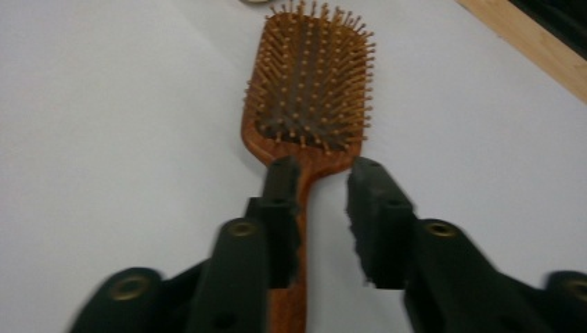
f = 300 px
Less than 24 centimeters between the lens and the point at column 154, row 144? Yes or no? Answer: Yes
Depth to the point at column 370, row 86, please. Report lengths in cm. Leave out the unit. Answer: 24.2
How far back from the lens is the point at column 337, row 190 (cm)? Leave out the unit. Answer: 20.3
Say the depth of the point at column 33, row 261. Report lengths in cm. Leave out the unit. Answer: 15.8
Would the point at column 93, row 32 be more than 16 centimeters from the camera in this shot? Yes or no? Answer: Yes
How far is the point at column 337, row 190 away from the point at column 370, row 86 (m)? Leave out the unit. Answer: 0.095
